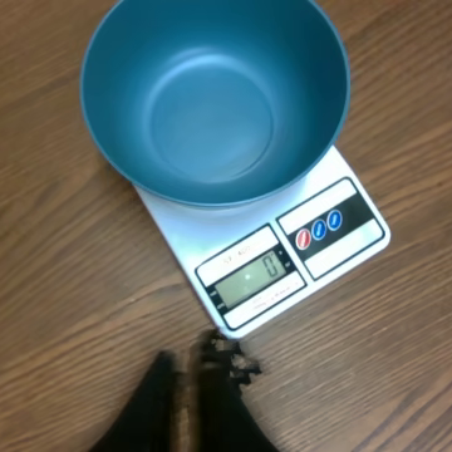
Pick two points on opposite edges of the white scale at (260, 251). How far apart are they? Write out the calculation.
Real size ~ 15.2 cm
Edges: (183, 268), (350, 167)
Apparent size = sqrt((350 - 183)**2 + (268 - 167)**2) = 195 px
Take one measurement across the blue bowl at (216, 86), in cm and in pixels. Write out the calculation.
Real size ~ 16.3 cm
Edges: (82, 103), (347, 103)
Apparent size = 347 - 82 = 265 px
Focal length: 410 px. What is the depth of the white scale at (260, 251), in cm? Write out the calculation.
Distance from the camera = focal length * real size / apparent size = 410 * 15.2 / 195 = 32.0 cm
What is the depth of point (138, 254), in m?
0.333
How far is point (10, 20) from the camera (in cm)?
39.2
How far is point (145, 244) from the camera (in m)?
0.335
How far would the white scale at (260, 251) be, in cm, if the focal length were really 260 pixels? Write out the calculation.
Distance from the camera = focal length * real size / apparent size = 260 * 15.2 / 195 = 20.3 cm
